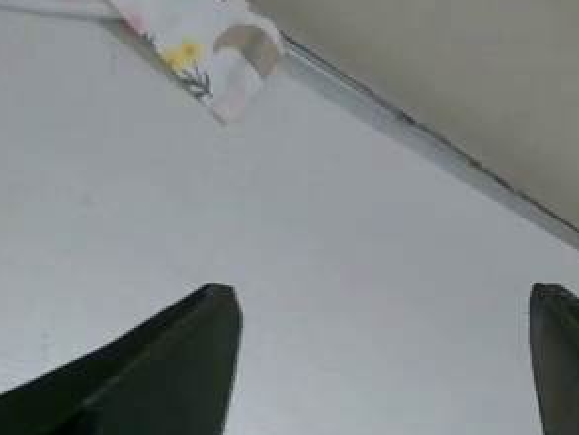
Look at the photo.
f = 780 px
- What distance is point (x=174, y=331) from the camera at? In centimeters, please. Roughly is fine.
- 12 centimeters
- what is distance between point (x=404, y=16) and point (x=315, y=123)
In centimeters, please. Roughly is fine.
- 10 centimeters
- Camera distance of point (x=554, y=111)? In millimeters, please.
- 611 millimeters
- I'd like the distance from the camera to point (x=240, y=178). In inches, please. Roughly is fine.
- 19 inches
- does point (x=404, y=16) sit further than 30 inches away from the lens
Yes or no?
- no
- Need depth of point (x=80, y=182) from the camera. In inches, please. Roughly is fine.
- 17 inches
